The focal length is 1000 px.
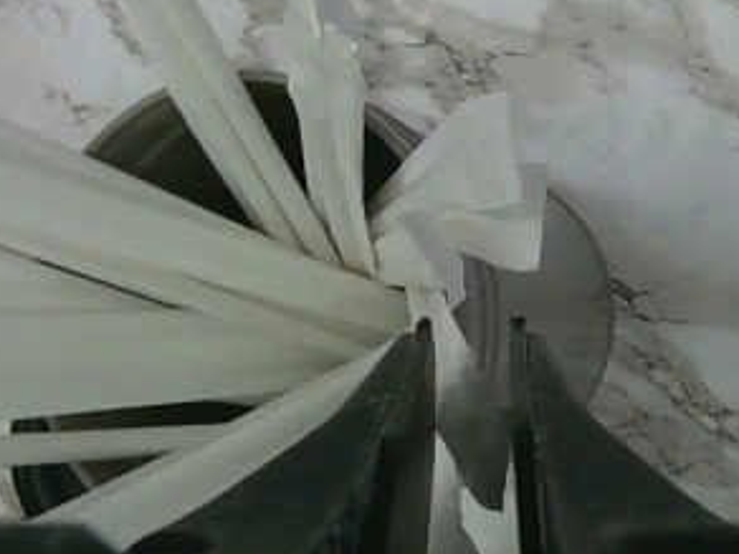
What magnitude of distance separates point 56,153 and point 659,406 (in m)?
0.210

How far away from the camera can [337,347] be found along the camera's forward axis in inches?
10.00

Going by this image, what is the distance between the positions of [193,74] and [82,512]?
88 mm

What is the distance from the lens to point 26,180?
20.3cm

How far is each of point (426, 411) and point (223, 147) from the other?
115mm

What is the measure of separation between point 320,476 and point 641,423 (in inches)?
10.13

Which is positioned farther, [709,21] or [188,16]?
[709,21]

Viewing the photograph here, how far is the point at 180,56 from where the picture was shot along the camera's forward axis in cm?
20.5

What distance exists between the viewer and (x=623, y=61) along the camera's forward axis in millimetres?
337

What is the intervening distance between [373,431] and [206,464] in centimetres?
10.9

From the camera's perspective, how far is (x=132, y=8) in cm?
19.4

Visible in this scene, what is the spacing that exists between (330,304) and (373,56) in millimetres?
159

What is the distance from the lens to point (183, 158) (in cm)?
23.9

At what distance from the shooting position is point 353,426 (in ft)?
0.351

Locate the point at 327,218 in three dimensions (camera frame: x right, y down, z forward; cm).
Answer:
(-0.9, -1.3, 22.8)

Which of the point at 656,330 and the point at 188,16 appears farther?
the point at 656,330

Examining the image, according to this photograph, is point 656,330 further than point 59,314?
Yes

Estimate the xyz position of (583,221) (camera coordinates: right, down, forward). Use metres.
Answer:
(0.075, -0.019, 0.341)

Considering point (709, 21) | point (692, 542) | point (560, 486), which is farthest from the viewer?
point (709, 21)

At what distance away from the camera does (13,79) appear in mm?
445

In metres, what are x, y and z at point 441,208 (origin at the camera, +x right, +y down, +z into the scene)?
(0.010, -0.010, 0.140)

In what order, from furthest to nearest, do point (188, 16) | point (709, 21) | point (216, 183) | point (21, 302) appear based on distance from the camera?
point (709, 21), point (216, 183), point (21, 302), point (188, 16)

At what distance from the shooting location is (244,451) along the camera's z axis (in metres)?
0.212
